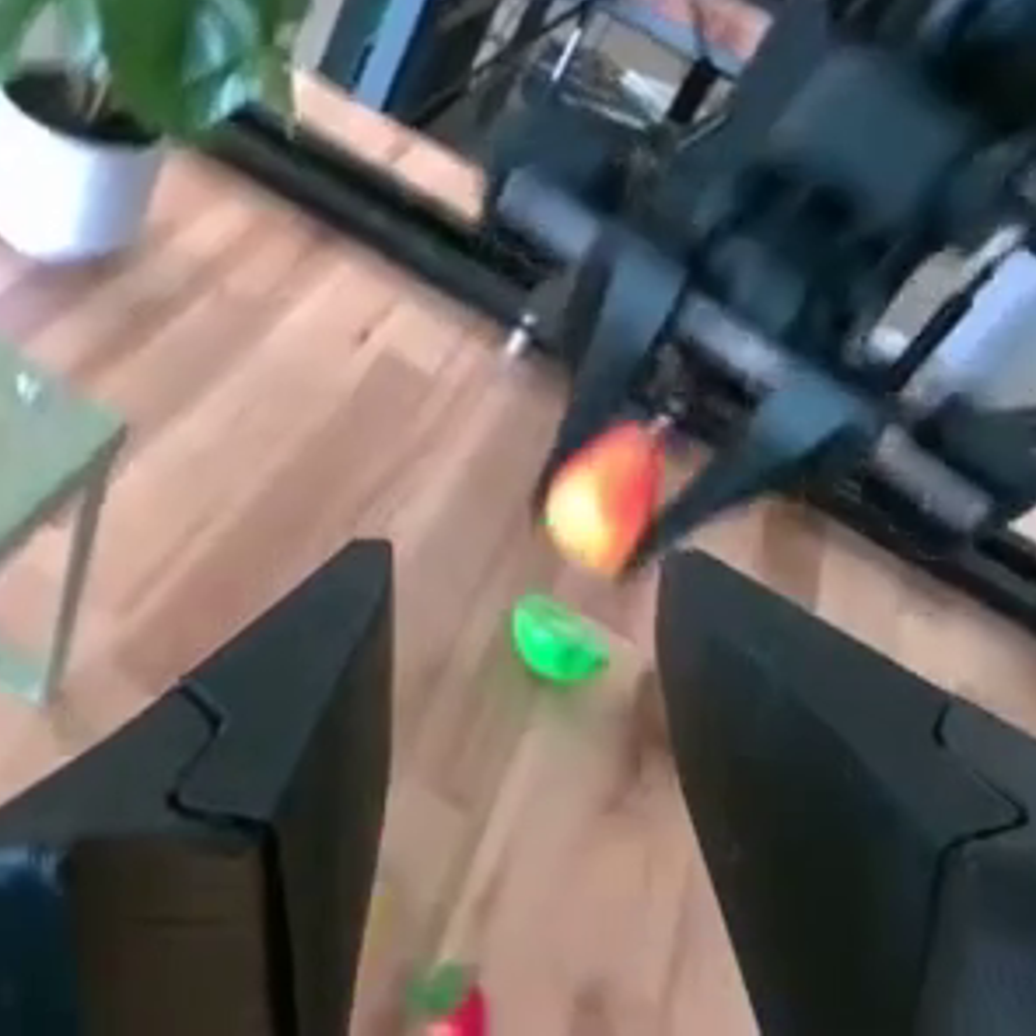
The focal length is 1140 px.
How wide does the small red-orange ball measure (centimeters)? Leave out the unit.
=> 2.9
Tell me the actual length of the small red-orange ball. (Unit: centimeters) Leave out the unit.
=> 4.1
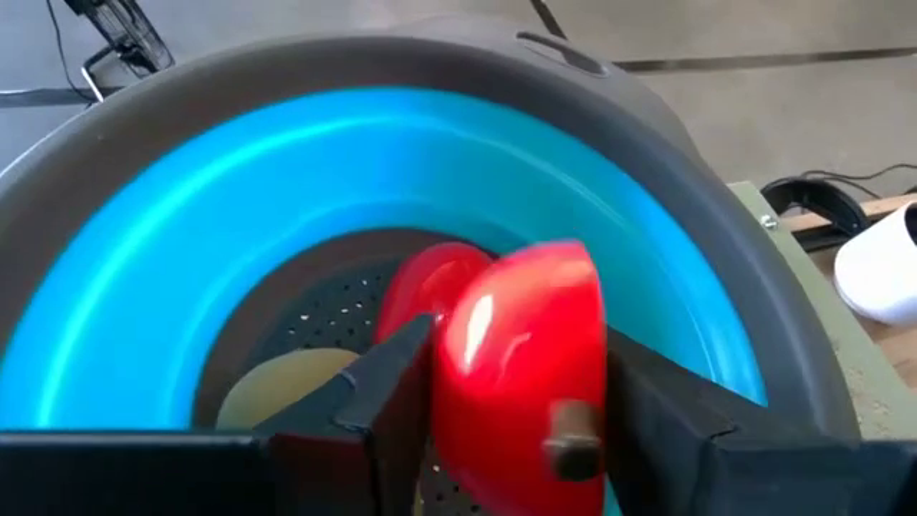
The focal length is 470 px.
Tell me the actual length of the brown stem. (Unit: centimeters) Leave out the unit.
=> 1.2
